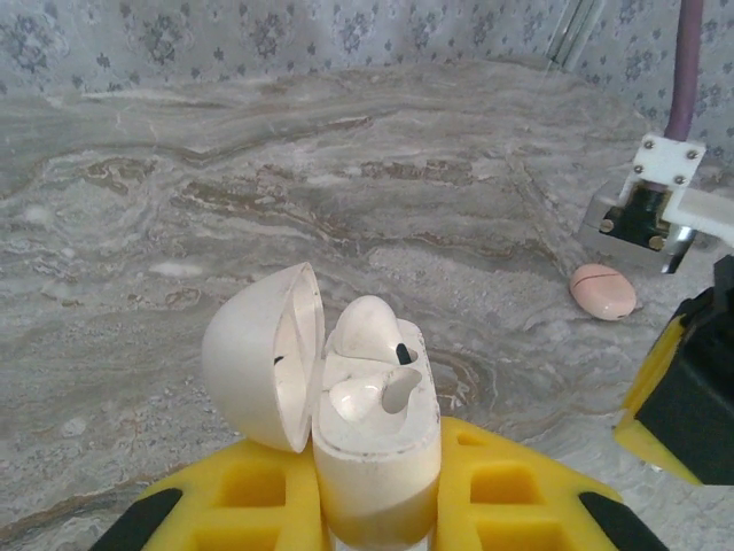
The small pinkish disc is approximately 50 mm in width.
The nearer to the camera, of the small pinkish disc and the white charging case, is the white charging case.
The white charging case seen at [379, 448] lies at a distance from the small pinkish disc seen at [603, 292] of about 328 mm.
